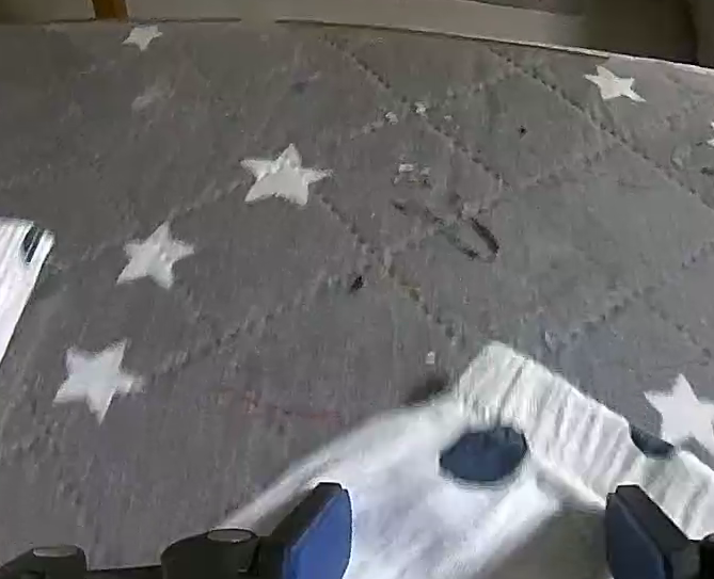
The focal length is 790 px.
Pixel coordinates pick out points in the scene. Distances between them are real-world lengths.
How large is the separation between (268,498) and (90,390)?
0.059 meters

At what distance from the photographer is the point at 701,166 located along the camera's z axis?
255mm

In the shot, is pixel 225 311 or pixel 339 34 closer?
pixel 225 311

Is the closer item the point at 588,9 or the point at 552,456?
the point at 552,456

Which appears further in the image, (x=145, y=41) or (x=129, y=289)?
(x=145, y=41)

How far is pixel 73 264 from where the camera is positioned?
233mm

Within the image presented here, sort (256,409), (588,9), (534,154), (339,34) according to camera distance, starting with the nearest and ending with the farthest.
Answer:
(256,409) → (534,154) → (339,34) → (588,9)

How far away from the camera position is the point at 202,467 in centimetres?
18.4

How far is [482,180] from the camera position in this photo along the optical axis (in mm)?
252

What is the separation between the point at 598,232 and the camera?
23.3 cm

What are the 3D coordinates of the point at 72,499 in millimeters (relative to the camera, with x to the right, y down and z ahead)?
(-70, 50, 178)

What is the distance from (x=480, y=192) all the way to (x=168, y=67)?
14.6 centimetres

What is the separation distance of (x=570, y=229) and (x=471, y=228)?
31 mm

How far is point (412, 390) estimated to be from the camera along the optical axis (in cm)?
19.7

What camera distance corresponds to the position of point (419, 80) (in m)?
0.294

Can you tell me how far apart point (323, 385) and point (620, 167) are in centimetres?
13.0

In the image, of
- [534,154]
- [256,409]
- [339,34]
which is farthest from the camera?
[339,34]

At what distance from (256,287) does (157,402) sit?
0.045m

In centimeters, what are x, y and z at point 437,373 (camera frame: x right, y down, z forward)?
(2.0, 2.1, 20.0)

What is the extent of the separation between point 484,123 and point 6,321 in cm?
17.2

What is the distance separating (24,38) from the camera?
0.340m

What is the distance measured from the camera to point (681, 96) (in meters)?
0.286

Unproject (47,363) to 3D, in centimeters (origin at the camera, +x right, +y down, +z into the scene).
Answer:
(-8.6, 2.0, 20.7)
